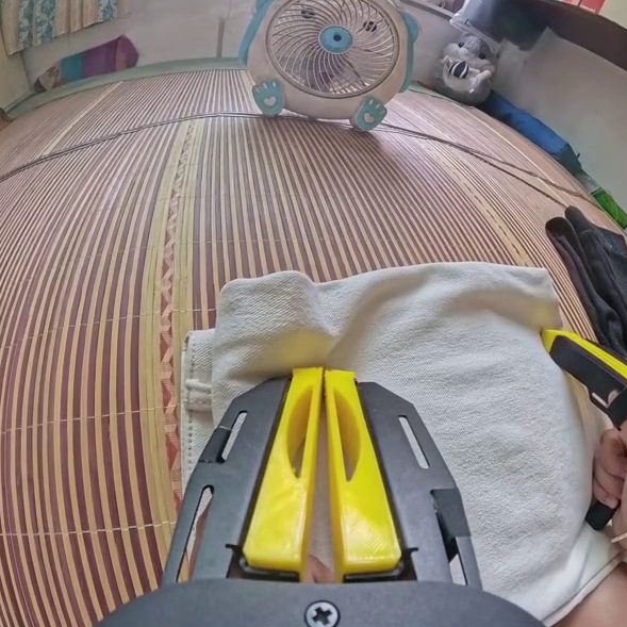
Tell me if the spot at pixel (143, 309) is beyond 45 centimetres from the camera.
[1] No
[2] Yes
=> [1]
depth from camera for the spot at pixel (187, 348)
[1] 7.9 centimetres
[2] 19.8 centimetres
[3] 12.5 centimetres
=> [2]
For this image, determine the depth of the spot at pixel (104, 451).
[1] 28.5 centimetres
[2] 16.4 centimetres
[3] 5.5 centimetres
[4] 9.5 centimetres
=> [2]
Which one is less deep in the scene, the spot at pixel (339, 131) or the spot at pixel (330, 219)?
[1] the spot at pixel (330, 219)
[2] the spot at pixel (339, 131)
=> [1]
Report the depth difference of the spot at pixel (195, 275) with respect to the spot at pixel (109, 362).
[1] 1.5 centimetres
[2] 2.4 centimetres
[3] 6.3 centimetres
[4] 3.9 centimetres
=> [3]
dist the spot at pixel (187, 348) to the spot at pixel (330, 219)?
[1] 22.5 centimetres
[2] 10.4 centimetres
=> [1]
